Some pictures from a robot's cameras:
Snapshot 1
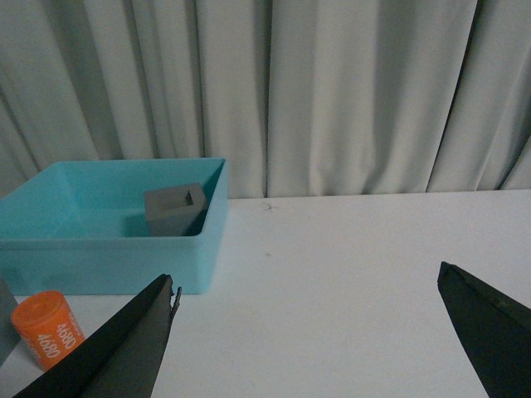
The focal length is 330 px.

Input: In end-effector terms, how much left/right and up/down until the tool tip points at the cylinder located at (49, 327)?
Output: left 220 mm, then down 196 mm
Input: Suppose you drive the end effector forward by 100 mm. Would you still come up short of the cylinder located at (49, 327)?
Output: yep
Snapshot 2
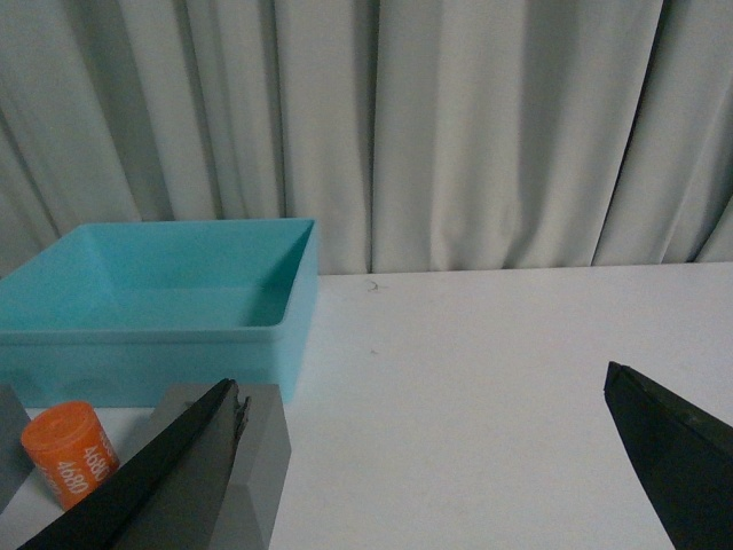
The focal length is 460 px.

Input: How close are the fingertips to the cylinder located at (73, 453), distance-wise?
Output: 326 mm
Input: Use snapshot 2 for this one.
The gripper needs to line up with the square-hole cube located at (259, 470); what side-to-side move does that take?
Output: left 81 mm
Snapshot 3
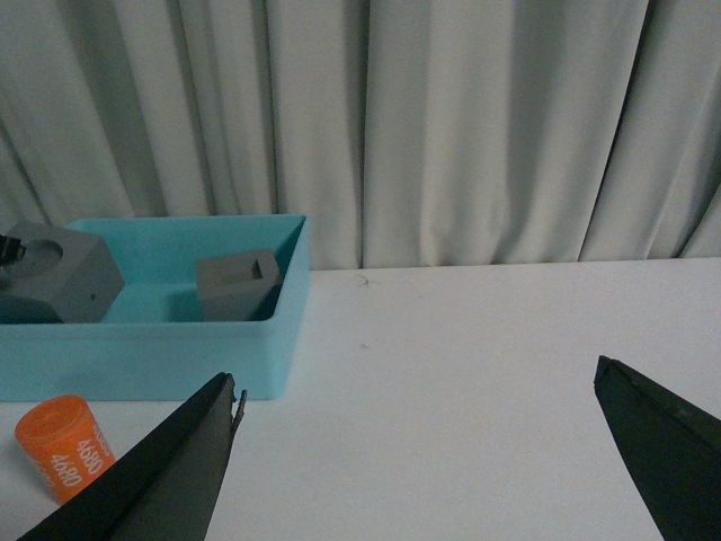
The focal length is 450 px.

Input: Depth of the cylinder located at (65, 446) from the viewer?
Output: 319 mm
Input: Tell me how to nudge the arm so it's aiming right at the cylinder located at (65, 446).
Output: left 221 mm, then down 197 mm
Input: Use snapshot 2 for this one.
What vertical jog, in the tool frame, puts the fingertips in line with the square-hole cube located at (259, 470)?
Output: down 195 mm
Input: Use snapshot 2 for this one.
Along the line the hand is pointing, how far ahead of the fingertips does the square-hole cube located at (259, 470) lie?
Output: 125 mm
